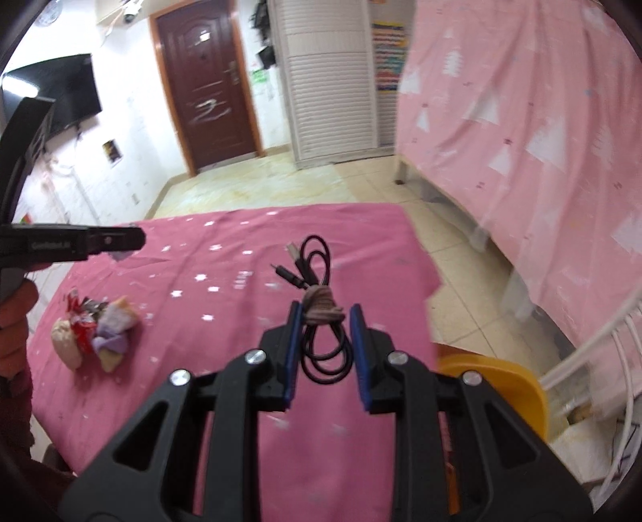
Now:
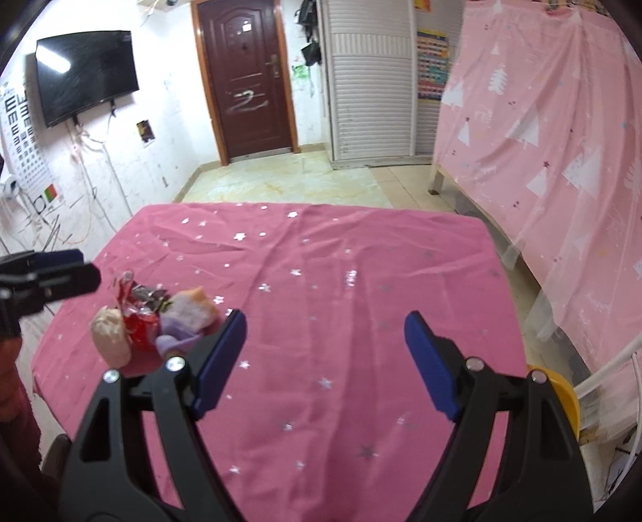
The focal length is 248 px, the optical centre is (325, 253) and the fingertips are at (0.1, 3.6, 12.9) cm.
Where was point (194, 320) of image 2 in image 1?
[117, 323]
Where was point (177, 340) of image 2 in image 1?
[104, 340]
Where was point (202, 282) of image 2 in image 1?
[133, 292]
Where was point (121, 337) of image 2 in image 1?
[71, 342]
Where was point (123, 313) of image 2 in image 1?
[70, 322]
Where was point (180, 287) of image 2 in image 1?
[116, 298]
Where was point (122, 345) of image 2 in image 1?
[73, 348]
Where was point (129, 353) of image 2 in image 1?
[80, 355]
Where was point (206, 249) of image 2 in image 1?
[140, 263]
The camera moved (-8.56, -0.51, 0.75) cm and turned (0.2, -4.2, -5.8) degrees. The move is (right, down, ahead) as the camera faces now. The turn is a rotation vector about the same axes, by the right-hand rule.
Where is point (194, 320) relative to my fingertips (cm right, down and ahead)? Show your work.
Match in image 1: (117, 323)
Lens distortion: too large to triangulate
Depth: about 17.4 cm
Right of the camera: about -10.6 cm
Down from the camera: about 5.4 cm
Offset = (right, down, depth) - fingertips = (-10.6, 5.4, 17.4) - (0.1, 3.6, 12.9) = (-10.7, 1.8, 4.5) cm
Between the fingers? no
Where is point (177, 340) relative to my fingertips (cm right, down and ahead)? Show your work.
Match in image 1: (104, 340)
Lens distortion: too large to triangulate
Depth: about 15.5 cm
Right of the camera: about -11.3 cm
Down from the camera: about 6.7 cm
Offset = (right, down, depth) - fingertips = (-11.3, 6.7, 15.5) - (0.1, 3.6, 12.9) = (-11.4, 3.1, 2.6) cm
Between the fingers? no
